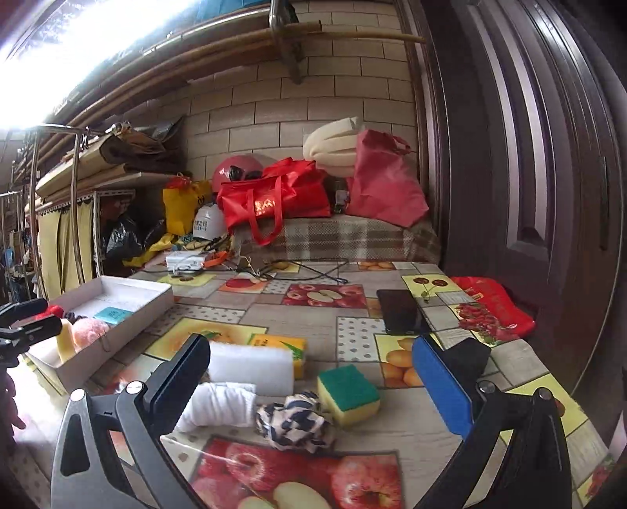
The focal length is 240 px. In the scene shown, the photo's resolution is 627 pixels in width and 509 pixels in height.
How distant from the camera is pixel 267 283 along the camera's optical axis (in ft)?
1.824

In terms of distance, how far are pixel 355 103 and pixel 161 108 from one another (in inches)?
46.56

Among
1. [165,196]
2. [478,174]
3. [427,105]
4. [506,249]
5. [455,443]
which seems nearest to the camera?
[455,443]

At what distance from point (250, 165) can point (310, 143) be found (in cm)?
27.8

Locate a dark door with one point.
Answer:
[529,157]

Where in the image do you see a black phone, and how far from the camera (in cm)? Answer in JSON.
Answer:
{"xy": [404, 311], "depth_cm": 39.1}

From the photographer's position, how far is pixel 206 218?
953mm

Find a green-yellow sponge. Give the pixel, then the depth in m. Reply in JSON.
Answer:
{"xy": [347, 394], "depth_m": 0.195}

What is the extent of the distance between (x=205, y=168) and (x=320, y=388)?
1.265m

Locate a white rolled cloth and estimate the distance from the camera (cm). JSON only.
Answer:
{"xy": [220, 405], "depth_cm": 16.6}

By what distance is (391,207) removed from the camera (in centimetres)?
71.6

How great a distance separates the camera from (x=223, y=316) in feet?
1.284

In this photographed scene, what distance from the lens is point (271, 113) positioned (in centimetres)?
103.4

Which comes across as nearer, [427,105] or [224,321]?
[224,321]

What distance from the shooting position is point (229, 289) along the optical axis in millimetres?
513

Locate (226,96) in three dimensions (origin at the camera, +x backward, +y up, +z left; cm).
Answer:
(-102.6, 92.8, 45.9)

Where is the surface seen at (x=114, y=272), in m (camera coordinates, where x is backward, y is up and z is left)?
(-0.968, -0.038, 1.035)

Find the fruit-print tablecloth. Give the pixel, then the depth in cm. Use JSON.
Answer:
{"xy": [314, 305], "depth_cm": 43.9}

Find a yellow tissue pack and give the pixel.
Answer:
(280,345)

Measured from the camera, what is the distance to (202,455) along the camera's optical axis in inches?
5.47

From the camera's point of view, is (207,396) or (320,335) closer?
(207,396)

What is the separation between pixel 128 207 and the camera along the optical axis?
0.990 metres

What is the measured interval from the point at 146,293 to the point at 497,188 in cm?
105.2
